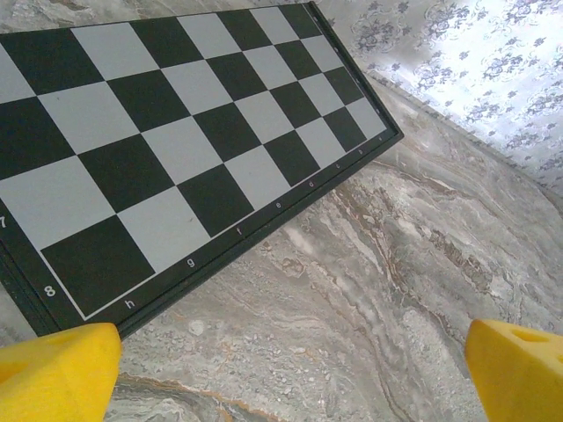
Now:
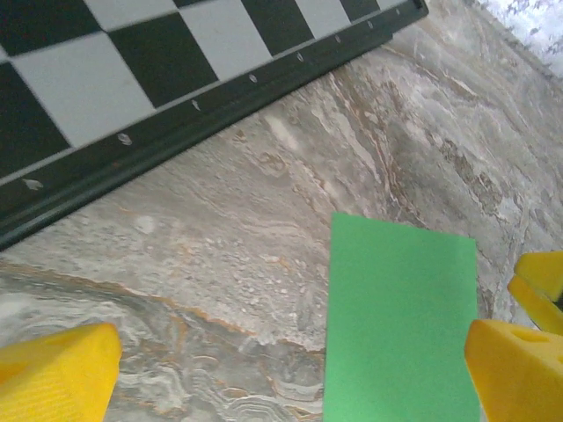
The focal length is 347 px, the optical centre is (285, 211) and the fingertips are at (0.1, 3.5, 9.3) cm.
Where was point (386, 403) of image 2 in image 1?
out of view
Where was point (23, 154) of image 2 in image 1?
[125, 281]
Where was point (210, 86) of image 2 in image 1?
[248, 215]
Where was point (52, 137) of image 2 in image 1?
[143, 267]
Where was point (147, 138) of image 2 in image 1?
[205, 260]
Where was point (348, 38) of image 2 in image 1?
[345, 164]
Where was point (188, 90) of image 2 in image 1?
[233, 221]
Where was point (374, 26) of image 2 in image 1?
[363, 152]
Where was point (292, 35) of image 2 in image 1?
[304, 169]
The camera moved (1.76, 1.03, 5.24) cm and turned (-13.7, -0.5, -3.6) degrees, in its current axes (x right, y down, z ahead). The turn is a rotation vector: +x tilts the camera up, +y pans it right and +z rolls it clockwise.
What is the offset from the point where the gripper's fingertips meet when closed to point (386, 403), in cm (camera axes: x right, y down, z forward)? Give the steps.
Match in image 1: out of view, so can't triangulate
Depth ≈ 27.3 cm
Right of the camera ≈ 8.0 cm
Down from the camera ≈ 15.3 cm
Offset = (right, down, depth) − fingertips = (8.0, 15.3, 27.3) − (0.1, 3.5, 9.3) = (7.9, 11.8, 18.0) cm
Between the fingers? no
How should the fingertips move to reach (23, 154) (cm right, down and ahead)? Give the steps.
Match in image 1: (125, 281)
Lens distortion: small
With the camera's turn undone = (125, 281) rotated by (13.7, 0.5, 3.6) degrees = (130, 187)
Disparity in x = 130 − 23 = 107 px
Pixels from centre = 130 − 285 = -155 px
Depth = (focal length × move right − pixels from centre × move ahead) / disparity = (347 × 1.76 − (-155) × 5.24) / 107 = (610.72 − (-812.2)) / 107 = 1422.92 / 107 = 13.3 cm
Right of the camera ≈ -10.2 cm
Down from the camera ≈ -2.2 cm
Offset = (right, down, depth) − fingertips = (-10.2, -2.2, 13.3) − (0.1, 3.5, 9.3) = (-10.3, -5.7, 4.0) cm
Between the fingers? no
